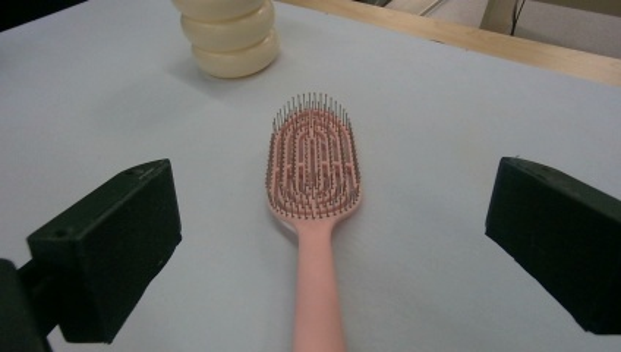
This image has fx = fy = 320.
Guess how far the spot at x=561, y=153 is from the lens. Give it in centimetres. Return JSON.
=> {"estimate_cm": 25.6}
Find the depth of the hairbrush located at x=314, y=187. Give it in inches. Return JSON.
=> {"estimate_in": 9.3}
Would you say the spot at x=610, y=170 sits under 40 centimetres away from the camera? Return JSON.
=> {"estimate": true}
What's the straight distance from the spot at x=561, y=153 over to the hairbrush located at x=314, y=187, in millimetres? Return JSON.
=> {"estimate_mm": 204}
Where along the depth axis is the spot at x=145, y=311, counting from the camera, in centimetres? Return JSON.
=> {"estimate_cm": 19.8}
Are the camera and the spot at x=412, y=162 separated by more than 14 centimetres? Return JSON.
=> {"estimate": true}
